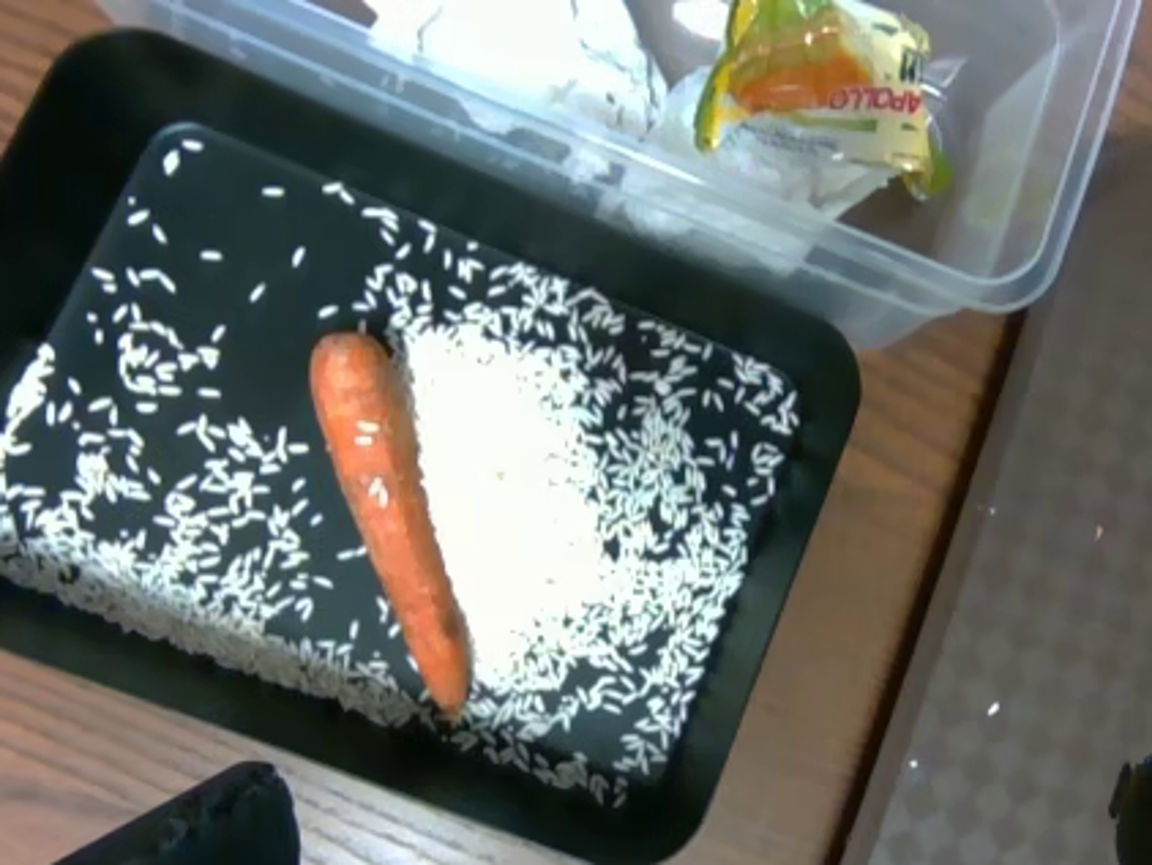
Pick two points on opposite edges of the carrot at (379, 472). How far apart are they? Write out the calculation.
Real size ≈ 12.4 cm
Endpoints: (345, 334), (437, 702)
Apparent size = √((437 − 345)² + (702 − 334)²) = 379 px
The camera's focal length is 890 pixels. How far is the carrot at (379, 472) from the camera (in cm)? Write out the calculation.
Depth = focal length × real size ÷ apparent size = 890 × 12.4 ÷ 379 = 29.1 cm
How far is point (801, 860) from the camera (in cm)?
31.5
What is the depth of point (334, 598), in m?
0.300
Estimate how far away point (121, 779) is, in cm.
28.9
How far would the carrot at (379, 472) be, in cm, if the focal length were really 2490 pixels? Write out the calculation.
Depth = focal length × real size ÷ apparent size = 2490 × 12.4 ÷ 379 = 81.5 cm
